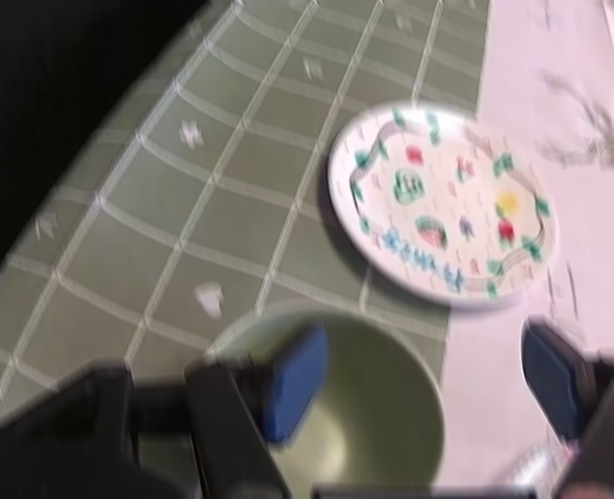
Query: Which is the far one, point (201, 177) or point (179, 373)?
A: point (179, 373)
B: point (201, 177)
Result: B
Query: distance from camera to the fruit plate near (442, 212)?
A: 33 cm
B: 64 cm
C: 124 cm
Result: A
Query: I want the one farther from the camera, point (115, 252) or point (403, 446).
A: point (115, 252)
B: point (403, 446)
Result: A
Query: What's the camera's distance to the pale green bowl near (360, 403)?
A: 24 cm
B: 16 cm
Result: A
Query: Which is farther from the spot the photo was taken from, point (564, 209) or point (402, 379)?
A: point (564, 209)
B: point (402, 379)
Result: A
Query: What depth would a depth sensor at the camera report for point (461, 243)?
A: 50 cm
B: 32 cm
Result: B
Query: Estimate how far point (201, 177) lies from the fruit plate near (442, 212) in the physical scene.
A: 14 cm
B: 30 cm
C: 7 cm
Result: A
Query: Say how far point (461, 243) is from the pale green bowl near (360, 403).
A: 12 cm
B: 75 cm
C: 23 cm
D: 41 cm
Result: A
